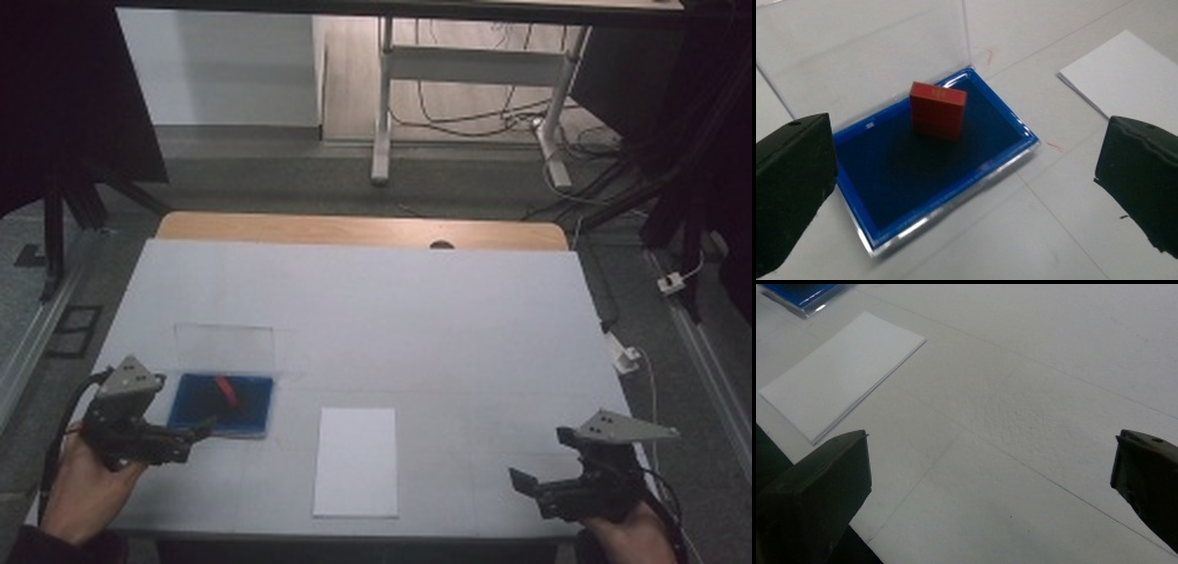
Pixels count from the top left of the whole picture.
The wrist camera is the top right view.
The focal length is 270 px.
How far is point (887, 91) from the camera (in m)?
0.223
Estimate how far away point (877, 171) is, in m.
0.176
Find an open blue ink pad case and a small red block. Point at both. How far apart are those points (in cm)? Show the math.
Open blue ink pad case: pixel (934, 167), depth ~ 17.9 cm
Small red block: pixel (936, 110), depth ~ 16.2 cm
Gap across the image ~ 3.6 cm
Depth gap = 17.9 - 16.2 = 1.7 cm
Straight-line distance = sqrt(gap across the image**2 + depth gap**2) = sqrt(3.6**2 + 1.7**2) = 4.0 cm
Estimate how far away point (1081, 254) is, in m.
0.172
